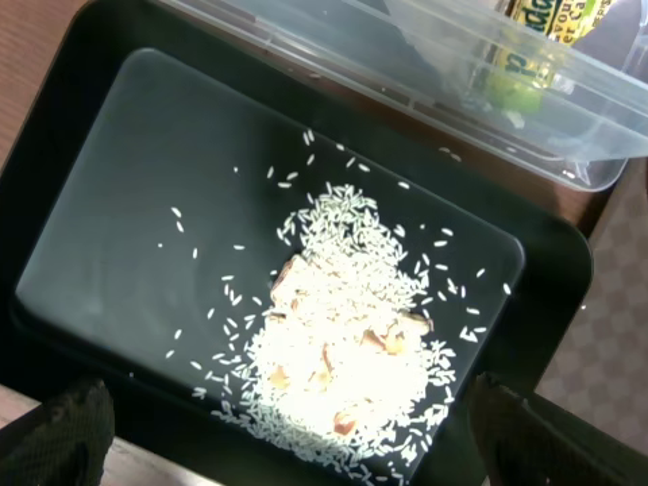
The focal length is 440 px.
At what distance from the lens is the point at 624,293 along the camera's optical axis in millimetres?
265

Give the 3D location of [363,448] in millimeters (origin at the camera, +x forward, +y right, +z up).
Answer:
(251, 22, -117)

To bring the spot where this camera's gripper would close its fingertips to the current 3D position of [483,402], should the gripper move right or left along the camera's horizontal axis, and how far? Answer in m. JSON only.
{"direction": "right", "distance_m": 0.042}

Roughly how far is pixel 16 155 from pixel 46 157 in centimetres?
1.7

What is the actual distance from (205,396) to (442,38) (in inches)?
8.17

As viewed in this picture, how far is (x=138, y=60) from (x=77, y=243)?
4.03 inches

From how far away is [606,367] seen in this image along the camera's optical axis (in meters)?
0.267

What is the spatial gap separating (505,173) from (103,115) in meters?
0.220

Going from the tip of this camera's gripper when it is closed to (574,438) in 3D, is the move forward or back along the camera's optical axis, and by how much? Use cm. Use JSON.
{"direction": "back", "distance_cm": 2.7}

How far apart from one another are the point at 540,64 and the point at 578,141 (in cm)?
8.7

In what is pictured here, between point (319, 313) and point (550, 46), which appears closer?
point (550, 46)

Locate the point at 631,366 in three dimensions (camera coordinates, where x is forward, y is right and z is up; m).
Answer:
(0.269, 0.178, -0.072)

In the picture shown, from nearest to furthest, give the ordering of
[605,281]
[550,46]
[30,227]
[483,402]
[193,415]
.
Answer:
[483,402] < [550,46] < [30,227] < [193,415] < [605,281]

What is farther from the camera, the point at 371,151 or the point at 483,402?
the point at 371,151

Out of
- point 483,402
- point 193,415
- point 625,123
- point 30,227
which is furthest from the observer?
point 193,415

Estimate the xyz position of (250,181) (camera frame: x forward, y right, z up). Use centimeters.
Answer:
(23.3, -4.0, 3.3)

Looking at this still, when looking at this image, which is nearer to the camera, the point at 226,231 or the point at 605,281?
the point at 226,231

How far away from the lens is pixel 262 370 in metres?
0.239

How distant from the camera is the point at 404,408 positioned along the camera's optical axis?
0.253m

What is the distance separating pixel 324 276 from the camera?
0.238 m

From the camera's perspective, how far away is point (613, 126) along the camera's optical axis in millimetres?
180

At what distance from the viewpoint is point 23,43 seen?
0.710 ft

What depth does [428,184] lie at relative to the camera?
0.780 feet

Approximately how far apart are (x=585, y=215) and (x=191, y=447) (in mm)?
249

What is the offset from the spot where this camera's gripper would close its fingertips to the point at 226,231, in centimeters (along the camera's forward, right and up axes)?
(13.8, -4.4, 4.0)

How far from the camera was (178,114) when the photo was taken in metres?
0.226

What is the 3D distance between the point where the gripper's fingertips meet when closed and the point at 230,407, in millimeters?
162
